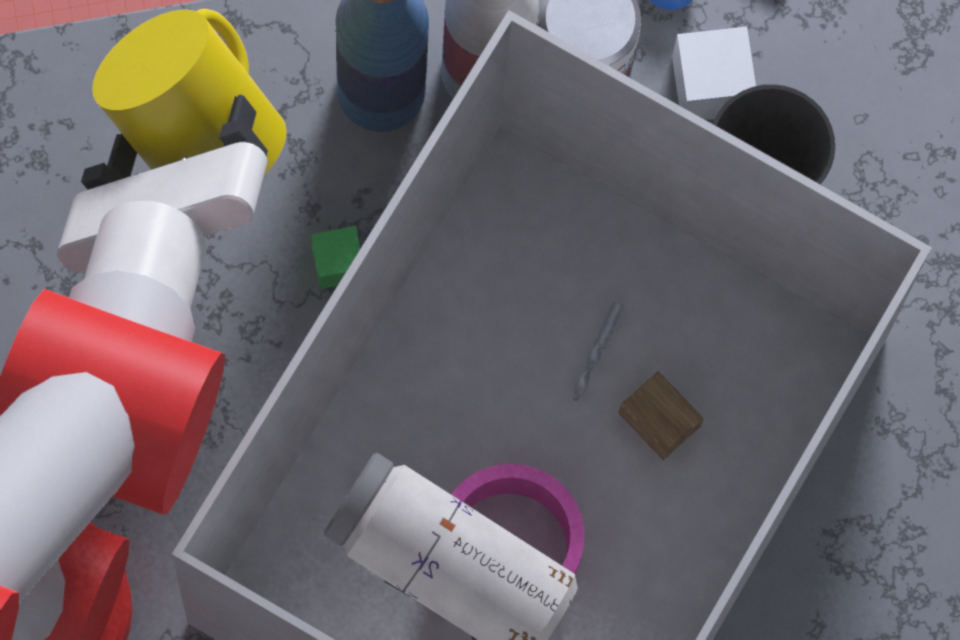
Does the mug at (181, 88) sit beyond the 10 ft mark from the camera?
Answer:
No
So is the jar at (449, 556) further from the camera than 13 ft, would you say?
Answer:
No
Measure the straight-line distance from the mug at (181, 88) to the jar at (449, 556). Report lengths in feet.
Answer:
approx 1 ft
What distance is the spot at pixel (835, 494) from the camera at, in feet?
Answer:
About 9 ft from the camera.
